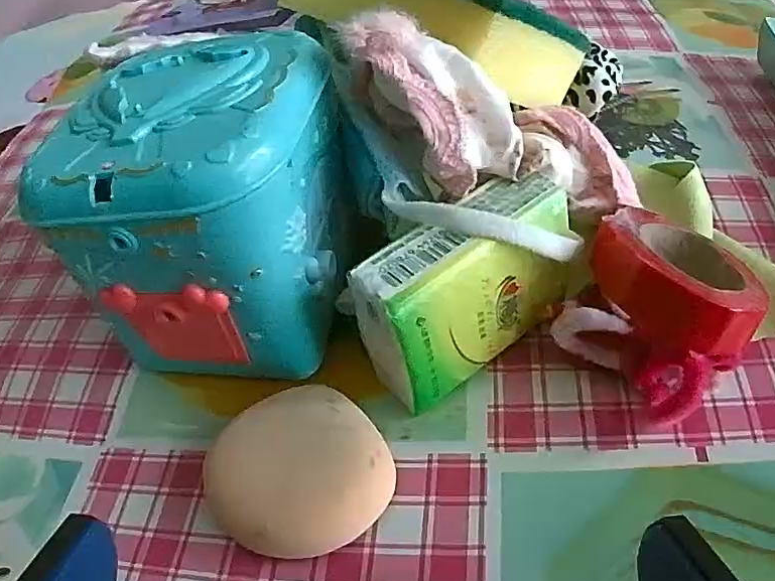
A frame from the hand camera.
[request] Which side should I shove the red tape roll from, right or left, so it slides out of the frame across the closer side edge?
a: left
b: right
[reply] a
[request] If someone looks at this photo as it is, which side, right or left, should they search for the red tape roll?
a: right
b: left
[reply] a
[request] As a diptych made by cutting this image in two, which panel omits the part of the teal plastic box @ (196, 227), right or left?
a: left
b: right
[reply] b
[request] If a loop walks image rows from top to bottom, which of the red tape roll or the yellow-green sponge @ (437, 10) does it hit last?
a: the yellow-green sponge
b: the red tape roll
[reply] b
